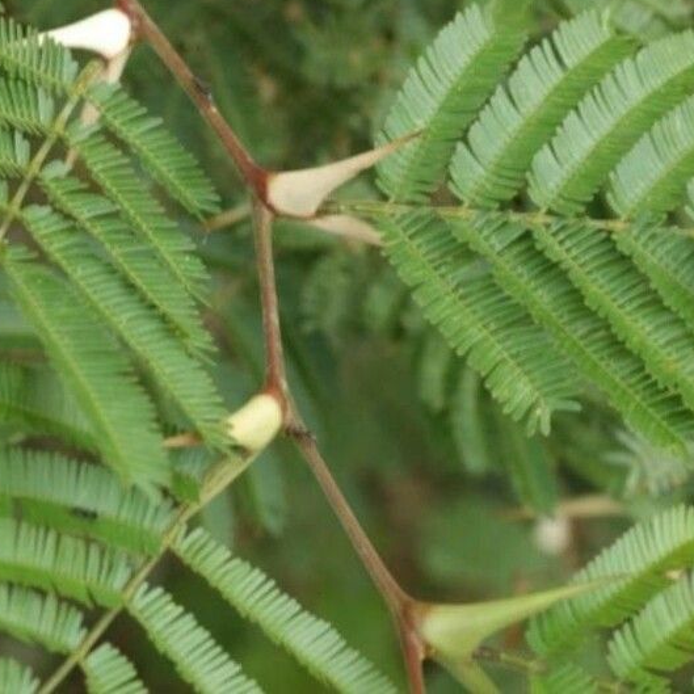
the paired thorn @ (322, 181) overall length ... 2cm.
the green leaflet @ (577, 328) end-to-end length ... 4cm.
depth to the paired thorn @ (322, 181) ... 31cm.
